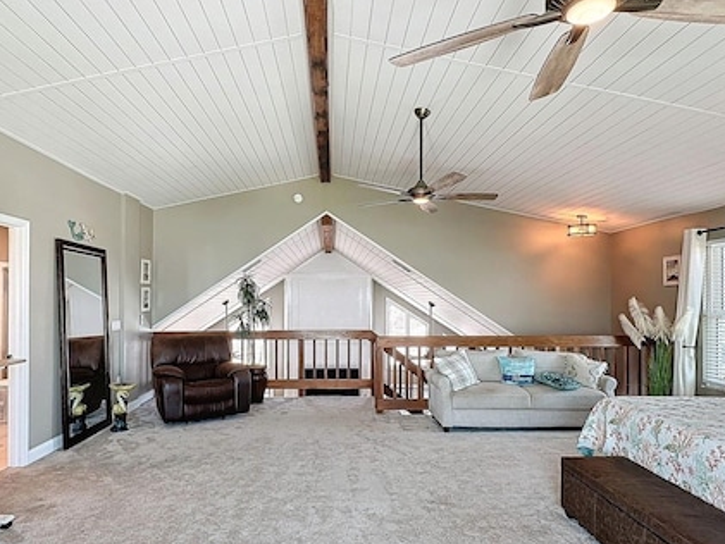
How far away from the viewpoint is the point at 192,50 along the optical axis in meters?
3.33

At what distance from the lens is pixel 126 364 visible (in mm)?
5945

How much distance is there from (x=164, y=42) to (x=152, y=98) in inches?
31.8

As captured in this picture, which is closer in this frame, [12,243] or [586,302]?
[12,243]

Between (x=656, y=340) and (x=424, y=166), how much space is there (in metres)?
3.13

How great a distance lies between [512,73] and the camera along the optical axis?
362 cm

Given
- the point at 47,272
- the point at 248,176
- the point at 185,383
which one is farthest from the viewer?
the point at 248,176

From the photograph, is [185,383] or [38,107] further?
[185,383]

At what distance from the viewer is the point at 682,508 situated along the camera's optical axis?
2.45m

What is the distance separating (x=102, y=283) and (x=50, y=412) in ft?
4.73

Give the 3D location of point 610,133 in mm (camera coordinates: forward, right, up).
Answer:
(4297, 1924, 1080)

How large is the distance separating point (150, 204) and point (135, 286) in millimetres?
1126

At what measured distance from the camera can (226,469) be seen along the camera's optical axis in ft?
13.0

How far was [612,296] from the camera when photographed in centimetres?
734

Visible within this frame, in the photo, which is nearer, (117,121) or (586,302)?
(117,121)

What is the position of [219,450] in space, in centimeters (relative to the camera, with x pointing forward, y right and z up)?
(447, -125, -155)

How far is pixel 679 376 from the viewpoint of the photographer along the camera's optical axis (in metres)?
5.58

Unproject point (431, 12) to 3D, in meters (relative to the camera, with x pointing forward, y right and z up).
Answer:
(3.02, 0.37, 1.44)

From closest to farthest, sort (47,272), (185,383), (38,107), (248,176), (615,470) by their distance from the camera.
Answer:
(615,470), (38,107), (47,272), (185,383), (248,176)

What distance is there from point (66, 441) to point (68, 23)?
133 inches

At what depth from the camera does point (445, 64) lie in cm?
368

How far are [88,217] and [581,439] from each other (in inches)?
187

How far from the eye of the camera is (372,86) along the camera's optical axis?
167 inches
